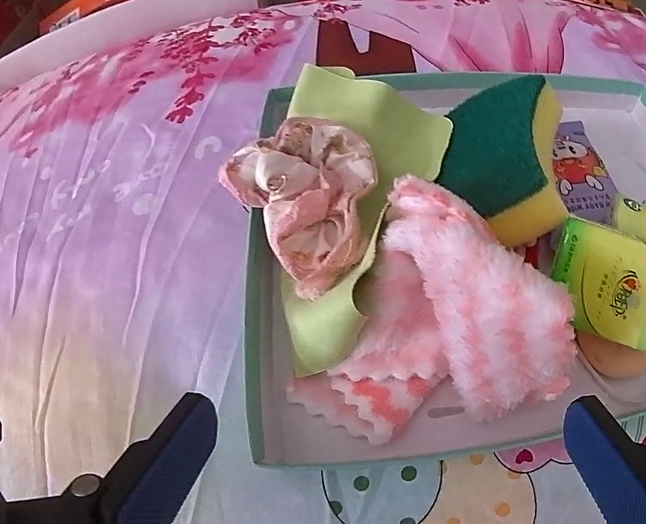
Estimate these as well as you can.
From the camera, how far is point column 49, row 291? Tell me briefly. Point column 49, row 291 has a depth from the camera of 0.25 m.
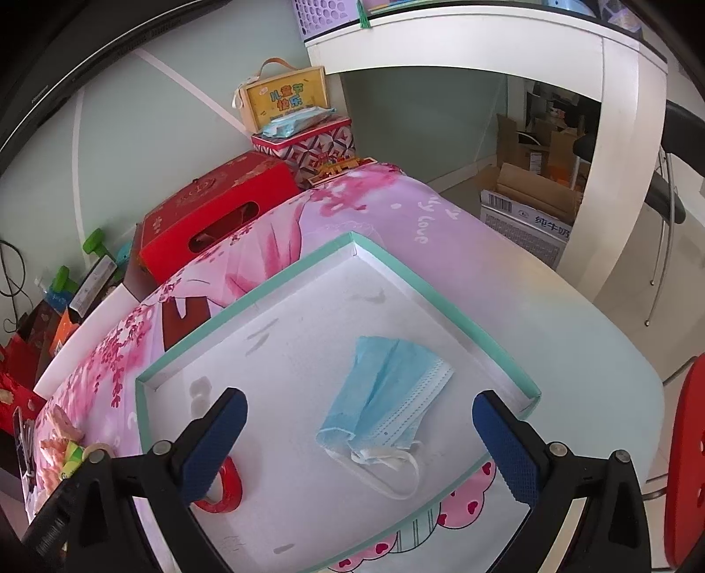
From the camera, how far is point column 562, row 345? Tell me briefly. Point column 562, row 345 has a depth from the camera of 0.19 m.
